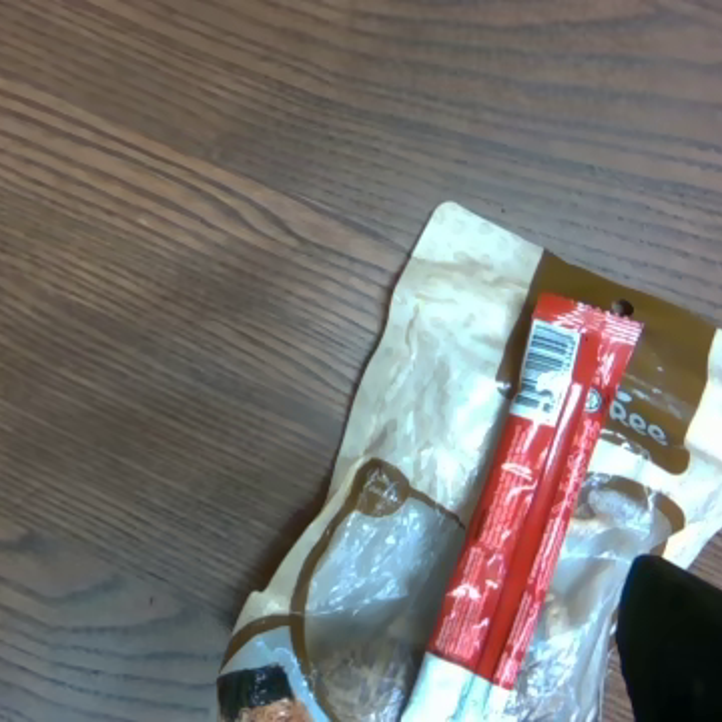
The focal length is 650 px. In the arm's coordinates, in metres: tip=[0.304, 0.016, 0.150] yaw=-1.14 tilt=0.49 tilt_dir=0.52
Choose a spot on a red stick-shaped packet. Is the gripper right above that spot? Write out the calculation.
Red stick-shaped packet: pixel (582, 339)
Spot straight below the gripper: (282, 464)
Gap right in the picture ~ 0.099 m
Gap up in the picture ~ 0.047 m
Picture right, in the arm's axes = (cos(yaw), sin(yaw)) = (cos(-1.14), sin(-1.14)) = (0.418, -0.909)
Picture up, in the arm's axes = (-sin(yaw), cos(yaw)) = (0.909, 0.418)
Move = gap right * picture right + gap up * picture up = 0.099 * (0.418, -0.909) + 0.047 * (0.909, 0.418) = (0.084, -0.070) m
New position = tip + move = (0.304, 0.016) + (0.084, -0.070) = (0.388, -0.054) m
Distance to move = sqrt(0.084**2 + (-0.070)**2) = 0.109 m
Lined up (within 0.02 m)? 0.109 >= 0.02, so no
